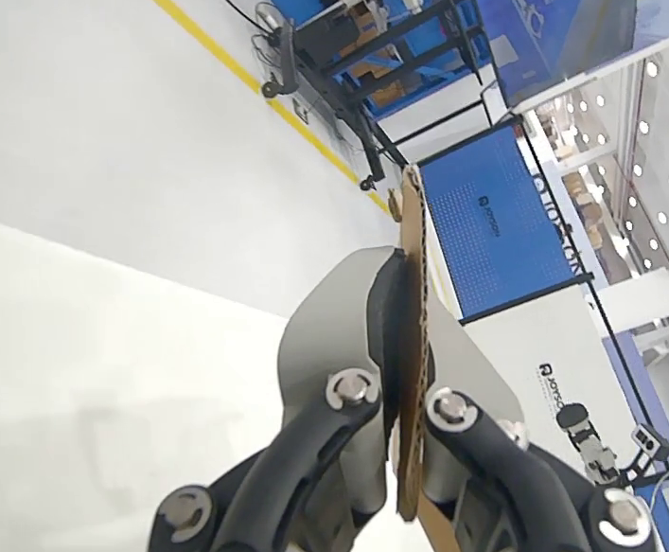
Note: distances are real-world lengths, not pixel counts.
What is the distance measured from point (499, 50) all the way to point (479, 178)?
1593 millimetres

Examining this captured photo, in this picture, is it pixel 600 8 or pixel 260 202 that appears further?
pixel 600 8

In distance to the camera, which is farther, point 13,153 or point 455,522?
point 13,153

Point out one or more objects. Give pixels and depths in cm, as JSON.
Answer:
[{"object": "cardboard sheet", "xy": [417, 314], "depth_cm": 10.6}]

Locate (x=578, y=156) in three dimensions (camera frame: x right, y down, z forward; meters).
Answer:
(2.953, -1.465, 5.151)

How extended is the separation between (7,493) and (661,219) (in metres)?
6.763

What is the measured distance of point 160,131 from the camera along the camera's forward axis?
56.98 inches

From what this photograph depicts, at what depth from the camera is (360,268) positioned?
0.118 meters

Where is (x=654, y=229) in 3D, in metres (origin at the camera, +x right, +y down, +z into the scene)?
(4.169, -0.622, 5.353)

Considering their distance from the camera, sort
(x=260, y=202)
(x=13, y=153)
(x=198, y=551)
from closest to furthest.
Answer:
(x=198, y=551)
(x=13, y=153)
(x=260, y=202)

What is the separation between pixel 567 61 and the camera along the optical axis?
2440 millimetres

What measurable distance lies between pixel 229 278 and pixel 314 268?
57.3 cm

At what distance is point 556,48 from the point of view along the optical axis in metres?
2.354

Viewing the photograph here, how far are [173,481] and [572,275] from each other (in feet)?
11.356

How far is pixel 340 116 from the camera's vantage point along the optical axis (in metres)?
2.768

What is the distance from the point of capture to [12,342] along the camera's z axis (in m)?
0.248

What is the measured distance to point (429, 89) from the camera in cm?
329.9

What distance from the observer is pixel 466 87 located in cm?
329.4
